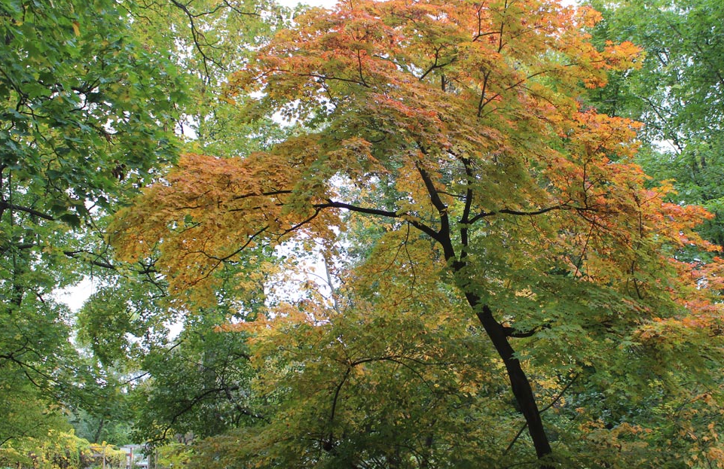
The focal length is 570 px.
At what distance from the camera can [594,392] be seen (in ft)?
28.8

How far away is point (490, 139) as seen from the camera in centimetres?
536

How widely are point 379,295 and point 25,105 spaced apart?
4359mm

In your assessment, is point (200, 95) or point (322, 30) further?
point (200, 95)

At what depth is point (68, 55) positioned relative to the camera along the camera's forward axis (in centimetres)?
541

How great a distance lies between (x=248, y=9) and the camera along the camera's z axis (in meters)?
8.86

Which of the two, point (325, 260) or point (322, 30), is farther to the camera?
point (325, 260)

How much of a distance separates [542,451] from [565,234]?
2559 millimetres

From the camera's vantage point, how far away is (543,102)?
19.1 feet

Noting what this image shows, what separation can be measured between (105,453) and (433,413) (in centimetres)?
3518

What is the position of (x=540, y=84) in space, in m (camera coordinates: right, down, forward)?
(2.08, -1.74, 6.53)

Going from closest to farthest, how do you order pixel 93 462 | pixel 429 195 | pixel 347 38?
1. pixel 347 38
2. pixel 429 195
3. pixel 93 462

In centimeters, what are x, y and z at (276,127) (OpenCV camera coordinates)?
(-167, -214, 1180)

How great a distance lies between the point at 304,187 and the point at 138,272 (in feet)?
16.2

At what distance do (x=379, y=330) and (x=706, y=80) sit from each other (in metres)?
9.01

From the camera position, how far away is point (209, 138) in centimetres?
1062

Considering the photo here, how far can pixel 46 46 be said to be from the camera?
14.9 ft

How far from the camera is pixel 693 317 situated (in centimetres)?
496

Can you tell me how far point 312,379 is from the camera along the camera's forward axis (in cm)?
715

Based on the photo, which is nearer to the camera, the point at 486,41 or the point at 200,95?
the point at 486,41

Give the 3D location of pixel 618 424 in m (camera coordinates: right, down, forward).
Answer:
(3.98, 2.95, 8.42)

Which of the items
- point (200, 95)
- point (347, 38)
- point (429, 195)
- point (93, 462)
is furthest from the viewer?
point (93, 462)

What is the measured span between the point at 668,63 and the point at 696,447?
8.52 meters
